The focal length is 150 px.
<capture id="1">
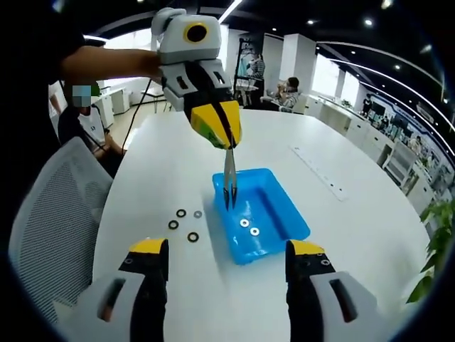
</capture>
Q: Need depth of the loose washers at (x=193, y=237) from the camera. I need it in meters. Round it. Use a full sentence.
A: Seen from the camera, the loose washers at (x=193, y=237) lie at a depth of 0.23 m.
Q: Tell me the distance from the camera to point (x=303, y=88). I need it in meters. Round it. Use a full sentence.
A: Along the camera's viewing axis, point (x=303, y=88) is 3.44 m out.
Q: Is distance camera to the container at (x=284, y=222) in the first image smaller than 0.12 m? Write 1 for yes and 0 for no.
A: 0
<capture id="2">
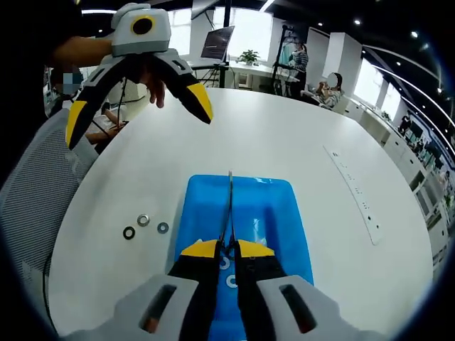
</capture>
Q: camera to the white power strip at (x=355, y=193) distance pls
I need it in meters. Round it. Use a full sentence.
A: From where the picture was taken, the white power strip at (x=355, y=193) is about 0.24 m away.
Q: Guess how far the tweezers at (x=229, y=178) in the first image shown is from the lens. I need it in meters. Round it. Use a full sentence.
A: The camera sees the tweezers at (x=229, y=178) in the first image shown at a depth of 0.16 m.
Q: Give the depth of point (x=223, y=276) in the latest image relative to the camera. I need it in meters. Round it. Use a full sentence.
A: From where the picture was taken, point (x=223, y=276) in the latest image is about 0.14 m away.
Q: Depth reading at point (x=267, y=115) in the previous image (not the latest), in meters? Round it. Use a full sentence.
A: From the look of it, point (x=267, y=115) in the previous image (not the latest) is 0.80 m from the camera.
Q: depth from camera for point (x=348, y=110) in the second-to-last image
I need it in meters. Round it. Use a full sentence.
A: The range from the camera to point (x=348, y=110) in the second-to-last image is 3.18 m.
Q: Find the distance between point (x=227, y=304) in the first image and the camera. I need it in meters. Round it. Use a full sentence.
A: Looking through the camera, point (x=227, y=304) in the first image is about 0.15 m away.
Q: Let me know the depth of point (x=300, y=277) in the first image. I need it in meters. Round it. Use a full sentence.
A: The depth of point (x=300, y=277) in the first image is 0.08 m.
